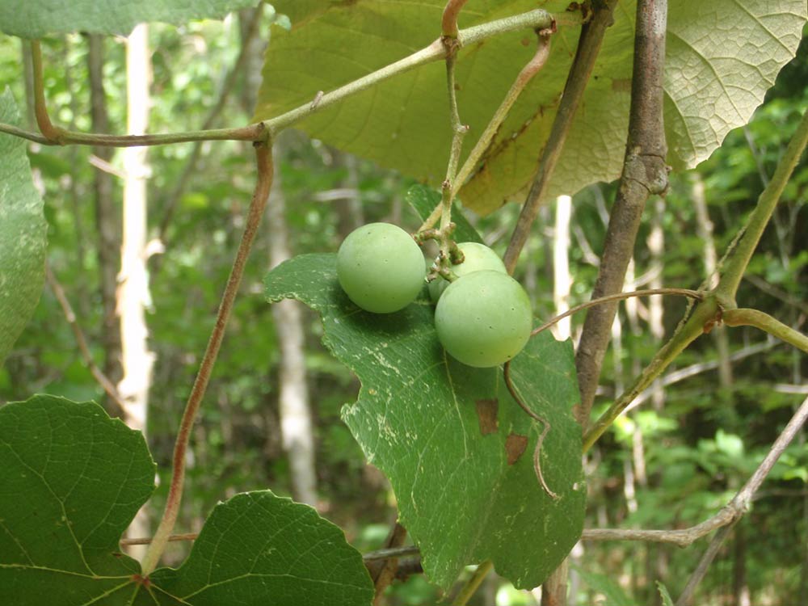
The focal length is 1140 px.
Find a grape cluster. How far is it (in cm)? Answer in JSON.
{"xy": [461, 302], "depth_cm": 20.0}
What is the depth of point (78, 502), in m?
0.20
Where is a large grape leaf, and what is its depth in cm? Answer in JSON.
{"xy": [455, 431], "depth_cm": 20.6}
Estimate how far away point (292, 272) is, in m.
0.22
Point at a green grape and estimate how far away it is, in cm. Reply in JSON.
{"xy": [484, 318], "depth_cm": 19.7}
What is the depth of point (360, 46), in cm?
26.5
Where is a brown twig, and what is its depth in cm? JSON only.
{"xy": [210, 356], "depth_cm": 19.8}
